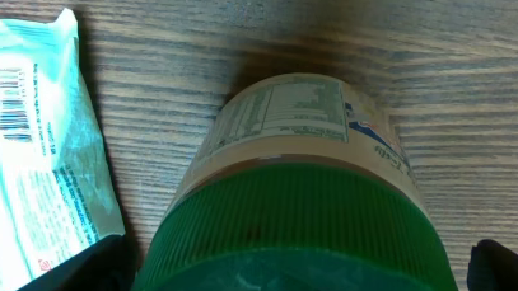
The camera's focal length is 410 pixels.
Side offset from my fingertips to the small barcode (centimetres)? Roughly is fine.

9 to the left

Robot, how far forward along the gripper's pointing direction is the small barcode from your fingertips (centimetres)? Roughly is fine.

4

